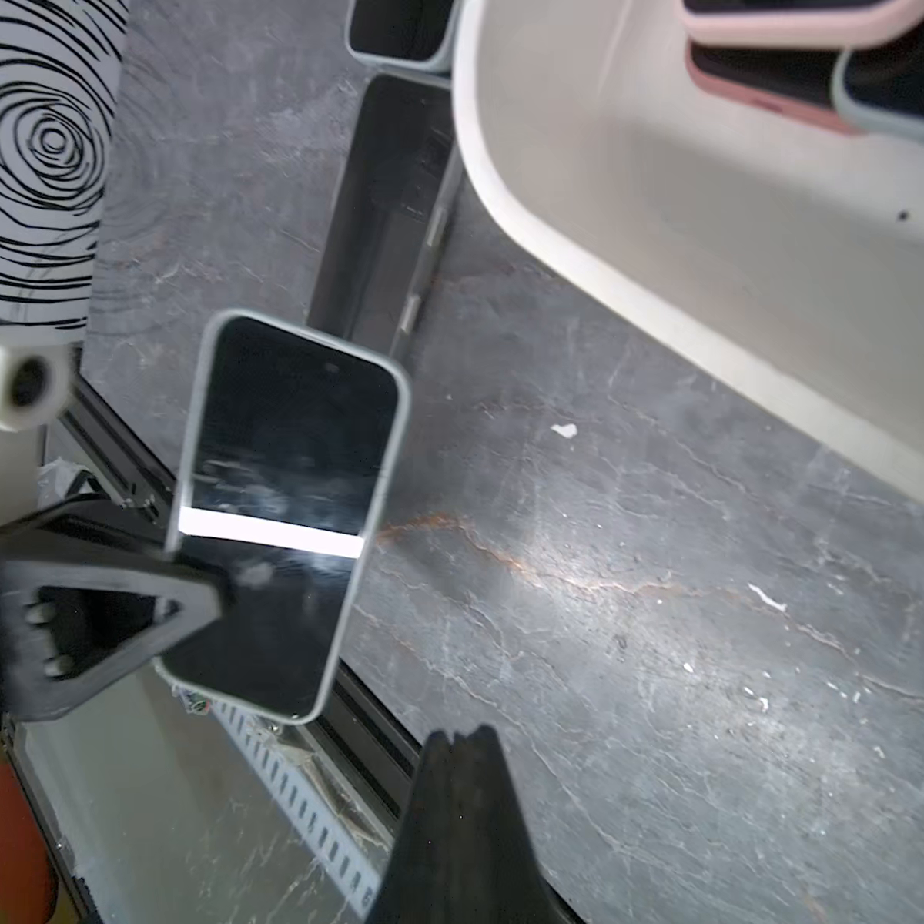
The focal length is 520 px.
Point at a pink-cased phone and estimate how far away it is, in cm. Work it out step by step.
Position in the image: (769, 101)
Endpoints: (687, 68), (856, 135)
Span in the image = sqrt((856 - 687)^2 + (135 - 68)^2) = 182 px
Actual span ≈ 5.9 cm
Depth = focal length * actual span / span in the image = 520 * 5.9 / 182 = 16.9 cm
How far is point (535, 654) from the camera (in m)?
0.247
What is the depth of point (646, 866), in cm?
22.5
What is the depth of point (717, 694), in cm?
20.5
